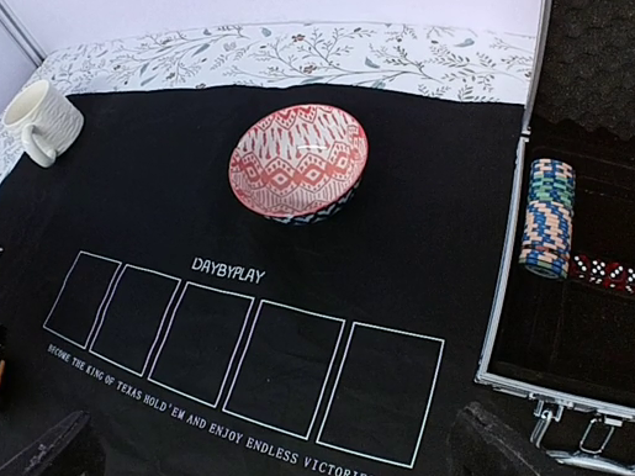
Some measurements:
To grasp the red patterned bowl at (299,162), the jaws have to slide right.
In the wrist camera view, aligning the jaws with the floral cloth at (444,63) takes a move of 195 millimeters to the right and 69 millimeters up.
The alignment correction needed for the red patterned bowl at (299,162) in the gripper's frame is 27 millimeters to the right and 27 millimeters down.
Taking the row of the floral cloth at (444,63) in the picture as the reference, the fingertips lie below it.
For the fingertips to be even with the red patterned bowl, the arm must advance 313 millimeters.
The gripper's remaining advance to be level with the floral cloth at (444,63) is 391 millimeters.
